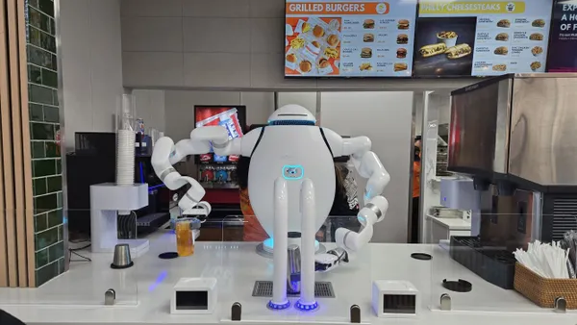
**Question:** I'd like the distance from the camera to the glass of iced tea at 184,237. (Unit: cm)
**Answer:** That's 194.3cm.

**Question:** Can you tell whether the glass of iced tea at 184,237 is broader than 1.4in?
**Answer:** yes

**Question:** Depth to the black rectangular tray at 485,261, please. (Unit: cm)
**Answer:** 167.4cm or so.

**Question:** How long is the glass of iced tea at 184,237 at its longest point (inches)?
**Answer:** It's about 5.9in long.

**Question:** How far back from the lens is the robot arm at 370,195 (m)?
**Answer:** It's roughly 1.832m from the lens.

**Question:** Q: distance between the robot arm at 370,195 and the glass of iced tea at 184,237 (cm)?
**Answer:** Close to 79.9cm.

